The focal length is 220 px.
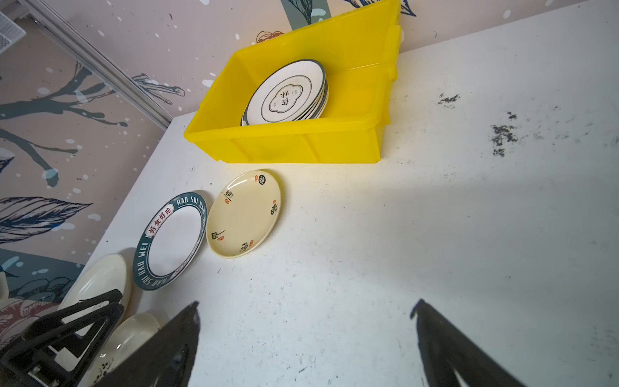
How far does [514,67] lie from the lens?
0.308 metres

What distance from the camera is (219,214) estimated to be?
15.84 inches

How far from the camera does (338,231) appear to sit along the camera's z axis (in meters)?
0.300

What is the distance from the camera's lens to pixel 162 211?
0.468m

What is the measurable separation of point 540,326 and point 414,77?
0.350m

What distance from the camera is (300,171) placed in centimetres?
38.3

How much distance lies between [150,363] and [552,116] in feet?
1.352

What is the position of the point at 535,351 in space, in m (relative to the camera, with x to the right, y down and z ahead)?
(0.189, 0.126, 0.180)

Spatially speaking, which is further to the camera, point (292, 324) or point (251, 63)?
point (251, 63)

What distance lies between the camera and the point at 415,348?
0.211 meters

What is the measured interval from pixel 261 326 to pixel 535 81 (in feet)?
1.539

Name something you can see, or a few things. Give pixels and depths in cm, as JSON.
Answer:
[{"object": "small plate", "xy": [245, 216], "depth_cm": 38.2}]

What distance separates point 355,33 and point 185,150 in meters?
0.492

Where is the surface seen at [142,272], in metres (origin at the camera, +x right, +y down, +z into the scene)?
(-0.313, 0.145, 0.407)

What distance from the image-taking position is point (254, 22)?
0.456m

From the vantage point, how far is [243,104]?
0.515 meters

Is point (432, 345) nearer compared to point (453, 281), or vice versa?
point (432, 345)

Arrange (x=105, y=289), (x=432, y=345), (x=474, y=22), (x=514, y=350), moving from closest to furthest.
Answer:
(x=432, y=345), (x=514, y=350), (x=474, y=22), (x=105, y=289)
